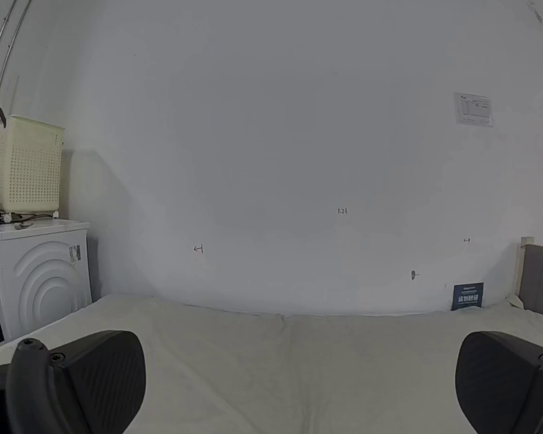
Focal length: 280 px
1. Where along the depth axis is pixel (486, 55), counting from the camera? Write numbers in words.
One hundred centimetres
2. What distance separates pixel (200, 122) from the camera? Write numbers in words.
One hundred twenty-four centimetres
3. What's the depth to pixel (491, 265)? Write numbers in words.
One hundred seven centimetres
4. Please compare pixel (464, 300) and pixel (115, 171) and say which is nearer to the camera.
Pixel (464, 300)
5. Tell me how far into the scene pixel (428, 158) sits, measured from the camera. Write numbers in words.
One hundred ten centimetres
